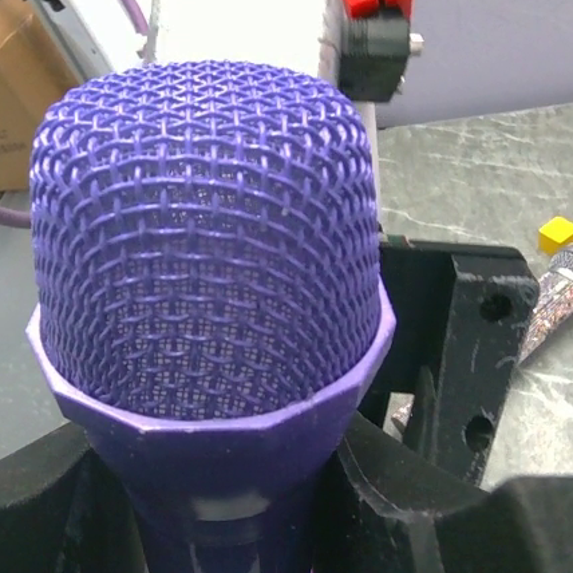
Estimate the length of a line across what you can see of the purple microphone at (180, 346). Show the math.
Actual size ~ 4.8 cm
Edges: (32, 346), (387, 346)
Size in the image = 387 - 32 = 355 px
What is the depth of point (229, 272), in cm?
6.3
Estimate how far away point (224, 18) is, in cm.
12.1
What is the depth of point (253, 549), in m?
0.090
